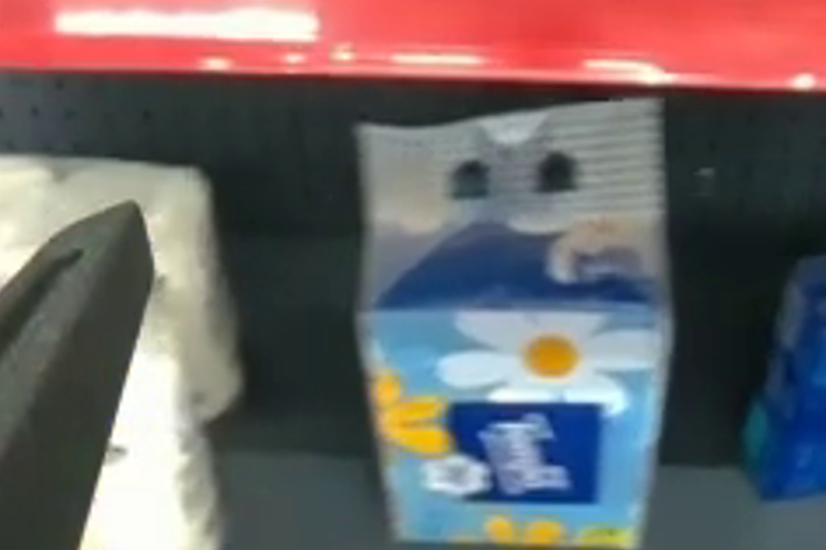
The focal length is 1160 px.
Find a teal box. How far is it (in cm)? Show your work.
Pixel: (516, 201)
Edges: (361, 330), (669, 324)
Size in pixels = √((669 − 361)² + (330 − 324)²) = 308 px
Real size ≈ 13.5 cm
Depth = focal length × real size / size in pixels = 1160 × 13.5 / 308 = 50.8 cm
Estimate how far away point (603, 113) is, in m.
0.509
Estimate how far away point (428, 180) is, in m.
0.512
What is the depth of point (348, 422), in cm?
70.1
